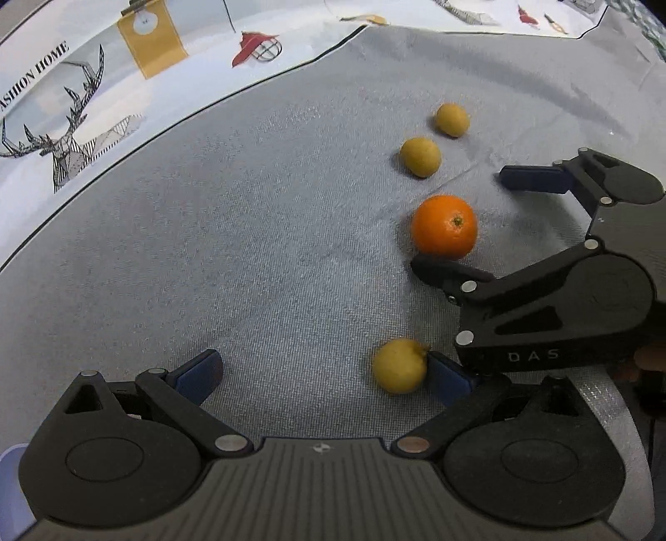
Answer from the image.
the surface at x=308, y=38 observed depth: 25.6 cm
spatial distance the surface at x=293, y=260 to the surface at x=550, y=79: 33.9 cm
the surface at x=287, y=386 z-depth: 13.3 cm
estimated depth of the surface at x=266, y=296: 15.2 cm
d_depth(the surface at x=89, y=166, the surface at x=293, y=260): 5.1 cm
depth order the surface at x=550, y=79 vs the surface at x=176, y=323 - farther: The surface at x=550, y=79
